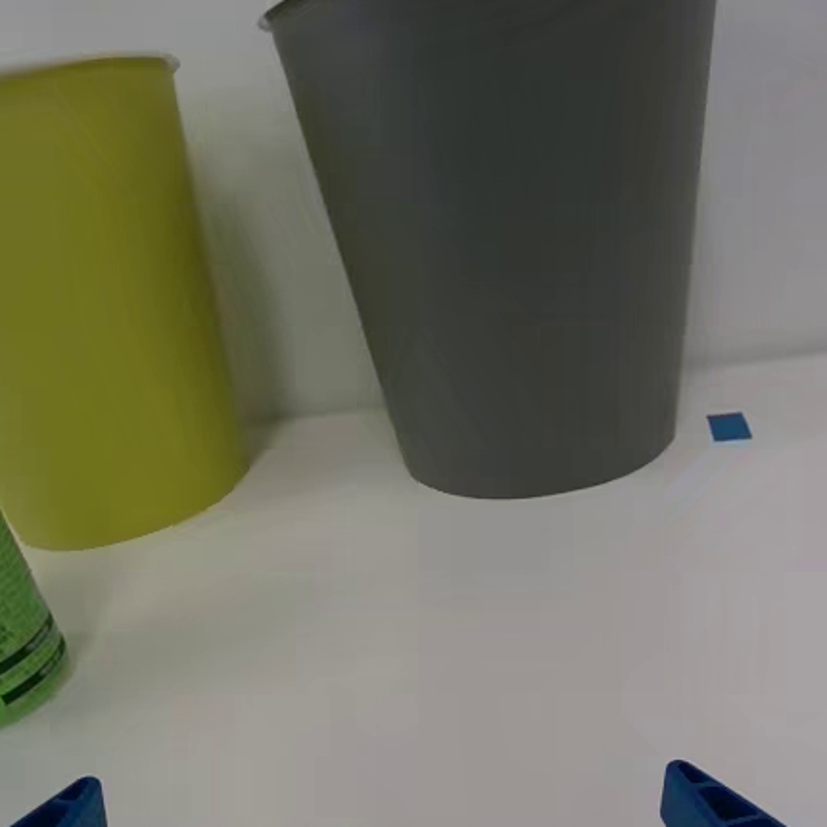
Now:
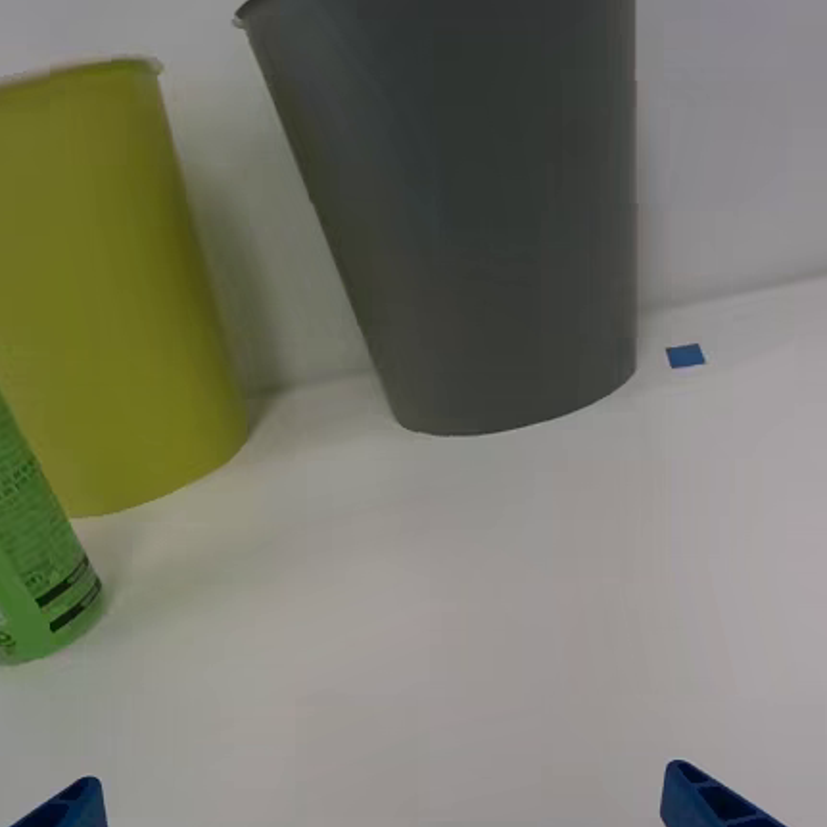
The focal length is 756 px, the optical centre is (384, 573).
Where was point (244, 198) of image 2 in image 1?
[259, 212]
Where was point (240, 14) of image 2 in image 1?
[269, 17]
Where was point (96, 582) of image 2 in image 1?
[60, 645]
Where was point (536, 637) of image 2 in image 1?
[561, 783]
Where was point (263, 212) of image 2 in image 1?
[279, 227]
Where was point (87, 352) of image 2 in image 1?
[72, 376]
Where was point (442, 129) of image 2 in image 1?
[485, 165]
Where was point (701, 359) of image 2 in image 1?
[745, 432]
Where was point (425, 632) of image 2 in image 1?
[430, 757]
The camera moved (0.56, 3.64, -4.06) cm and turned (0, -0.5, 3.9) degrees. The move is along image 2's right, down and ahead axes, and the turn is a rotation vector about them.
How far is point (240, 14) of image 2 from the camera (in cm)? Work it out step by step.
In image 1: (269, 17)
Lens distortion: too large to triangulate
Estimated depth ~ 36.2 cm
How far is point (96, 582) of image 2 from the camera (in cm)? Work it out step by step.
In image 1: (60, 645)
Lens distortion: small
Corrected for the turn = (60, 645) rotated by (0, 0.5, -3.9) degrees = (73, 666)
Shift in y = 666 - 582 = 84 px
Pixels from centre = 666 - 573 = 93 px
Depth = (focal length * move down - pixels from centre * move ahead) / shift = (756 * 3.64 - 93 * (-4.06)) / 84 = (2751.84 - (-377.58)) / 84 = 3129.42 / 84 = 37.3 cm
